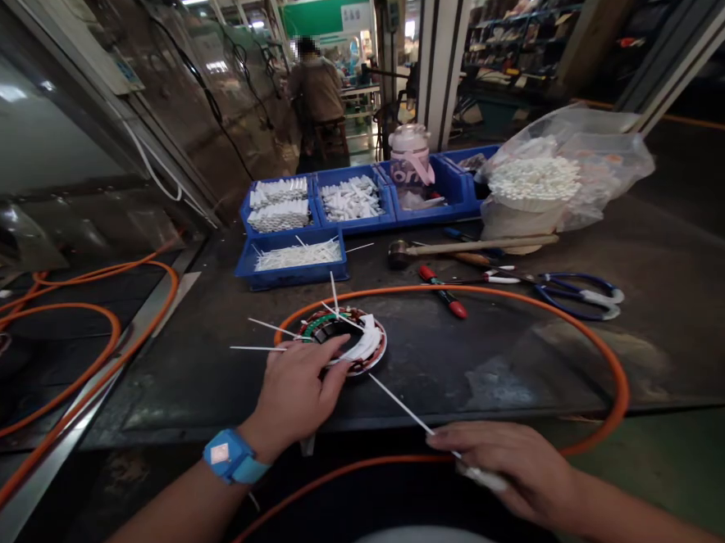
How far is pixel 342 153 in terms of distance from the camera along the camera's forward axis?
9.364 ft

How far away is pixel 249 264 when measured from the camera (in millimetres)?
482

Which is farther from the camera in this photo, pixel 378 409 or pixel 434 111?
pixel 434 111

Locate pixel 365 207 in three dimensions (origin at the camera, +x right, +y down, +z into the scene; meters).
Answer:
(0.004, -0.191, 0.585)

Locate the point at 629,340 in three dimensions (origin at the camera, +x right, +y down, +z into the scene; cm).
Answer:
(33.7, 11.6, 33.6)

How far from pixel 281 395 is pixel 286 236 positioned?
1.316 feet

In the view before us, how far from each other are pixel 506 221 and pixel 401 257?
18.8 cm

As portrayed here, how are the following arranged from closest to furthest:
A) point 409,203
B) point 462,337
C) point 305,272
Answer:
point 462,337, point 305,272, point 409,203

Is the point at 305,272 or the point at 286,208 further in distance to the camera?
the point at 286,208

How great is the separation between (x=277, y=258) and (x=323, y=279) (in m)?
0.116

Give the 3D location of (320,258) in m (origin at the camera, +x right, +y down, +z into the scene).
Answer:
(-0.084, -0.035, 0.496)

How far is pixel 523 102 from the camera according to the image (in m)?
0.938

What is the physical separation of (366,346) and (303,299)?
204mm

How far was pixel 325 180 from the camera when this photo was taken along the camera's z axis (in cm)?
66.9

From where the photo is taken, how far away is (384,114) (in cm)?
129.0

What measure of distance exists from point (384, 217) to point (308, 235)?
0.545 ft

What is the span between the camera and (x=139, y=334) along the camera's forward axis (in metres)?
0.432

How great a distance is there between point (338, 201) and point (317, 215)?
0.278 feet

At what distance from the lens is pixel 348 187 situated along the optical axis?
24.99 inches

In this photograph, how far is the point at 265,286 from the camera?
45.5 cm

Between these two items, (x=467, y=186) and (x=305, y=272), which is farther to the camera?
(x=467, y=186)

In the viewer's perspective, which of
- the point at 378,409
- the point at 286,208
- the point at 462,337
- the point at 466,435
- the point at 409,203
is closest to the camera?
the point at 466,435

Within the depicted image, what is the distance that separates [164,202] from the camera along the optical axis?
566 millimetres
